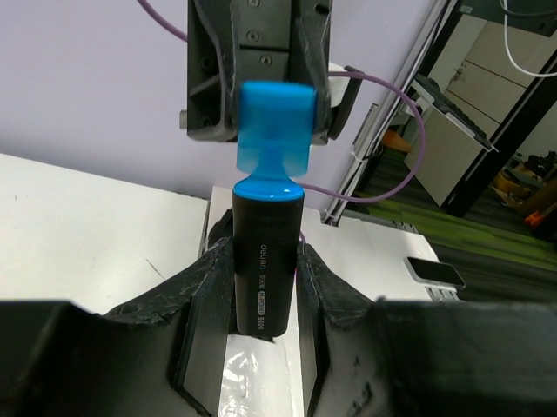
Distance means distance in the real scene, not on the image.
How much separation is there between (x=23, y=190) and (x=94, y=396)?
2.449ft

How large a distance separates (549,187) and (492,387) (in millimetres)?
4473

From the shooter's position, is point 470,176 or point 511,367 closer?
point 511,367

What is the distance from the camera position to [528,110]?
2.68m

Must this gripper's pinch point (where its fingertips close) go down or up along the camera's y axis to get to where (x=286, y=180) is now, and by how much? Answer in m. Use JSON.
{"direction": "up", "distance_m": 0.028}

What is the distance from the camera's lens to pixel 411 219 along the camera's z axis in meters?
2.85

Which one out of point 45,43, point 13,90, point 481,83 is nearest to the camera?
point 45,43

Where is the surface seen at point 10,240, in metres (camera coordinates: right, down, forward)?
(-0.420, 0.045, 0.529)

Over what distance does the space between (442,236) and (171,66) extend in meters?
2.68

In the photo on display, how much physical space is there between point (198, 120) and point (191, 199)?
60.1 cm

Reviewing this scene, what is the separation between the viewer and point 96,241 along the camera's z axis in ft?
1.91

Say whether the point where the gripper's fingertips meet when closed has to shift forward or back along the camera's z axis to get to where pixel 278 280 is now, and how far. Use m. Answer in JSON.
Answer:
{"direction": "back", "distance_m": 0.051}

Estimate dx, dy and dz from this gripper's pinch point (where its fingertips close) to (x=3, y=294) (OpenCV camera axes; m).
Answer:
(-0.367, 0.096, 0.309)

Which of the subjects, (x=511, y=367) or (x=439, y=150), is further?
(x=439, y=150)

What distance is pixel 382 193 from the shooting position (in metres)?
3.06

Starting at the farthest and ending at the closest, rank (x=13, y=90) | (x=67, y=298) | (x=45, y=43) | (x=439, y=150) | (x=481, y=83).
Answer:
(x=439, y=150), (x=481, y=83), (x=13, y=90), (x=45, y=43), (x=67, y=298)

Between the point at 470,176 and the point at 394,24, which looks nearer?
the point at 394,24

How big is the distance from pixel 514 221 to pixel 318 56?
14.023ft

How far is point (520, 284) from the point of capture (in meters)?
2.59

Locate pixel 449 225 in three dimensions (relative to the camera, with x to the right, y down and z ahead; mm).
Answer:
(1512, 123, 3008)

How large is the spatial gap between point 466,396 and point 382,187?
328.8 centimetres

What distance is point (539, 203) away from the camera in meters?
3.61

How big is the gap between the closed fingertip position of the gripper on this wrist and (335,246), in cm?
66.3

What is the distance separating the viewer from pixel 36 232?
55.5 cm

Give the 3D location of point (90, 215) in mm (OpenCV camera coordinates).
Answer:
(-347, 6, 625)

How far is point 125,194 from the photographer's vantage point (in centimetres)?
70.5

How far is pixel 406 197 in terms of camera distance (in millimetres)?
3163
